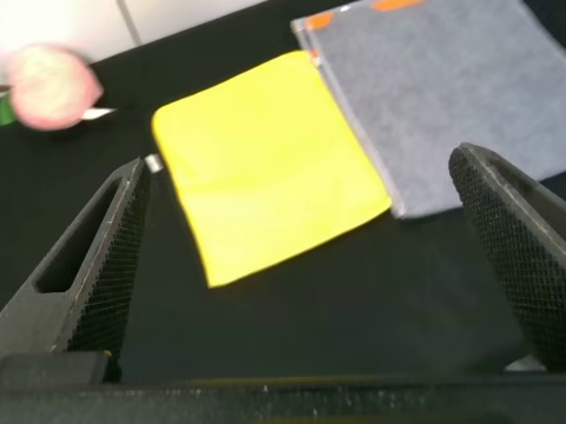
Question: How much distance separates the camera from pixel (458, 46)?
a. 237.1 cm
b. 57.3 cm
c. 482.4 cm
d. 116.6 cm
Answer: b

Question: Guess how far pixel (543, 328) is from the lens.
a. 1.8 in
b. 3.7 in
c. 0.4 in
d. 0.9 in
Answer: b

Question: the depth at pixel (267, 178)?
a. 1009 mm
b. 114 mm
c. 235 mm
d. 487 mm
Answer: d

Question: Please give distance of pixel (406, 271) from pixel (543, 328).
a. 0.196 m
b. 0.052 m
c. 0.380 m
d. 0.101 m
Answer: c

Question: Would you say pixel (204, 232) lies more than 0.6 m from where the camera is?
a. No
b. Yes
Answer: a

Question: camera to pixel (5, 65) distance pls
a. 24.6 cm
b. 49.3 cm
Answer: b

